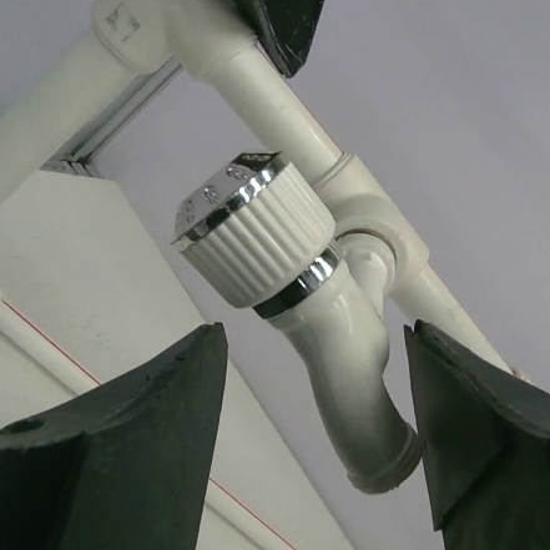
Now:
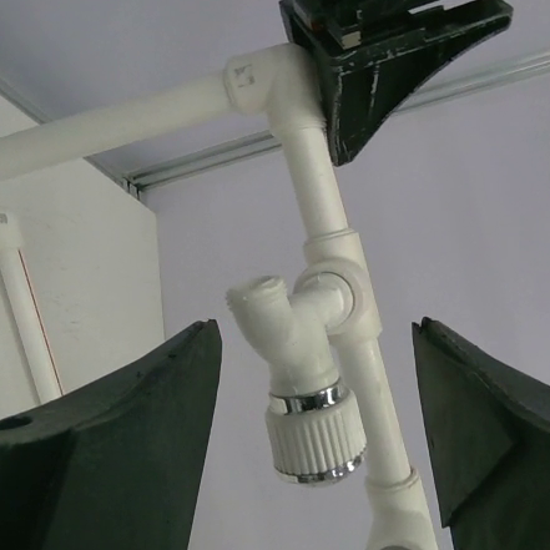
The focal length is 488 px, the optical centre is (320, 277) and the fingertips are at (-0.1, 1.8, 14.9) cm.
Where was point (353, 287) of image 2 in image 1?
[388, 238]
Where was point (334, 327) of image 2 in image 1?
[387, 291]
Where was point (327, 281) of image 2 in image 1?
[353, 247]
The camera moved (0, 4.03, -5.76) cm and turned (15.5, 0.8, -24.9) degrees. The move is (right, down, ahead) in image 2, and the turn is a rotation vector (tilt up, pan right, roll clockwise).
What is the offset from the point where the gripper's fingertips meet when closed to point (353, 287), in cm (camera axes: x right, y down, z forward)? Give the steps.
In image 1: (388, 238)
Lens distortion: small
With the camera's turn undone = (388, 238) rotated by (-15.5, -0.8, 24.9) degrees = (364, 399)
Disparity in y = 399 - 287 = 112 px
Pixels from centre = 399 - 277 = 122 px
Depth = (focal length * move down - pixels from centre * move ahead) / disparity = (488 * 4.03 - 122 * (-5.76)) / 112 = (1966.64 - (-702.72)) / 112 = 2669.36 / 112 = 23.8 cm
Right of the camera = (x - centre x) * depth / focal length = (353 - 320) * 23.8 / 488 = 1.6 cm
Down from the camera = (y - centre y) * depth / focal length = (287 - 277) * 23.8 / 488 = 0.5 cm
From the fingertips = (right, down, depth) - fingertips = (1.6, 0.5, 23.8) - (-0.1, 1.8, 14.9) = (1.7, -1.3, 8.9) cm
Would the fingertips close on that exact spot? no
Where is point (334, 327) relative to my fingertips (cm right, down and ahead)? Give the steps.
In image 1: (387, 291)
Lens distortion: small
With the camera's turn undone = (387, 291) rotated by (-15.5, -0.8, 24.9) degrees = (341, 451)
Disparity in y = 451 - 327 = 124 px
Pixels from centre = 451 - 277 = 174 px
Depth = (focal length * move down - pixels from centre * move ahead) / disparity = (488 * 4.03 - 174 * (-5.76)) / 124 = (1966.64 - (-1002.24)) / 124 = 2968.88 / 124 = 23.9 cm
Right of the camera = (x - centre x) * depth / focal length = (334 - 320) * 23.9 / 488 = 0.7 cm
Down from the camera = (y - centre y) * depth / focal length = (327 - 277) * 23.9 / 488 = 2.4 cm
From the fingertips = (right, down, depth) - fingertips = (0.7, 2.4, 23.9) - (-0.1, 1.8, 14.9) = (0.8, 0.6, 9.0) cm
Would the fingertips close on that exact spot? no
